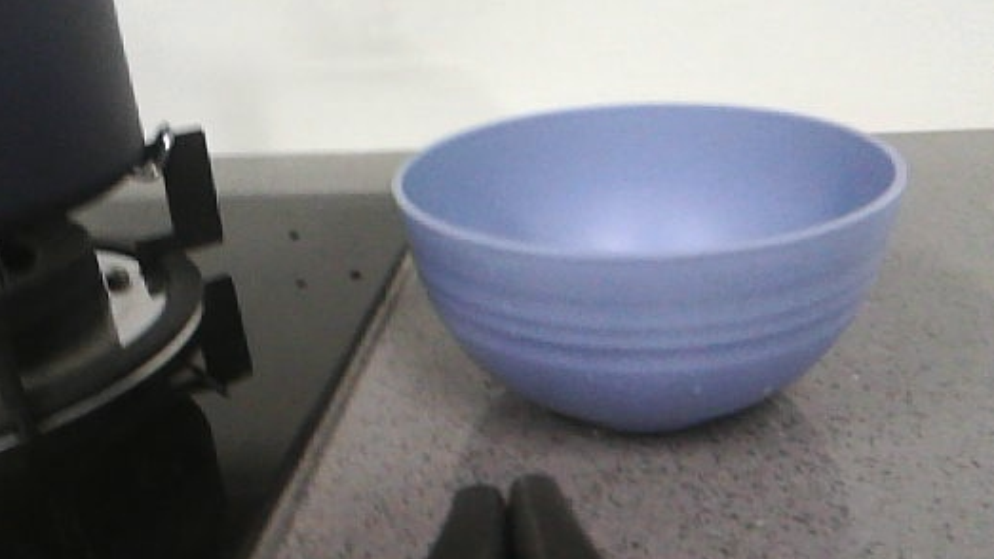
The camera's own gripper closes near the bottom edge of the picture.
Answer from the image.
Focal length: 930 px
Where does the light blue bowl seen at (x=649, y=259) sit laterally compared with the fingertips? 0.03 m to the right
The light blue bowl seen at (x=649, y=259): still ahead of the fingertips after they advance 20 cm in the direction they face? no
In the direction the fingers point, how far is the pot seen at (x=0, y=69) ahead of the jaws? approx. 0.18 m
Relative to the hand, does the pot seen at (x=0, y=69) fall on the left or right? left
